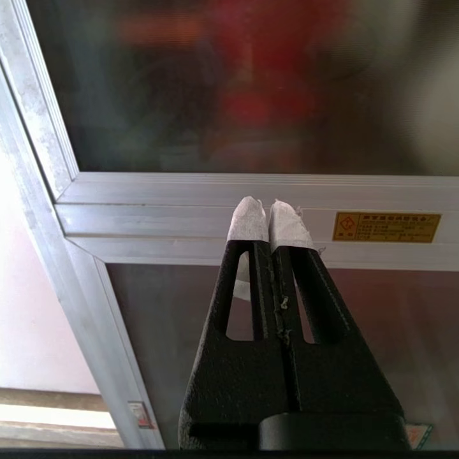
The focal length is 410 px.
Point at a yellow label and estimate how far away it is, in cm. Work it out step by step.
Position in the image: (364, 227)
Edges: (335, 226), (436, 228)
Span in pixels = √((436 − 335)² + (228 − 226)²) = 101 px
True span ≈ 8.7 cm
Distance = focal length × true span ÷ span in pixels = 410 × 8.7 ÷ 101 = 35.3 cm
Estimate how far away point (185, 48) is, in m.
0.306
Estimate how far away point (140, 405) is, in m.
0.601
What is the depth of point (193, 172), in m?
0.363
